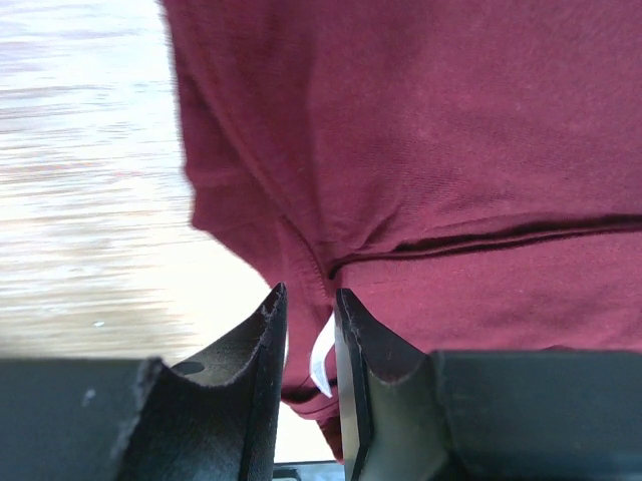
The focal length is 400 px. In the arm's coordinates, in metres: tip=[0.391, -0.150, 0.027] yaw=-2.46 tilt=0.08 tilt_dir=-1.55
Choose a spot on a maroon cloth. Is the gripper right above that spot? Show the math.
Maroon cloth: pixel (428, 155)
Spot straight below the gripper: (312, 275)
Gap right in the picture ≈ 0.034 m
Gap up in the picture ≈ 0.056 m
Picture right, in the arm's axes = (cos(yaw), sin(yaw)) = (cos(-2.46), sin(-2.46)) = (-0.777, -0.630)
Picture up, in the arm's axes = (-sin(yaw), cos(yaw)) = (0.630, -0.777)
Move = gap right × picture right + gap up × picture up = 0.034 × (-0.777, -0.630) + 0.056 × (0.630, -0.777) = (0.009, -0.065) m
Target = tip + move = (0.391, -0.150) + (0.009, -0.065) = (0.400, -0.215) m
Distance to move = √(0.009² + (-0.065)²) = 0.066 m
Lined up (within 0.02 m)? 0.066 ≥ 0.02, so no
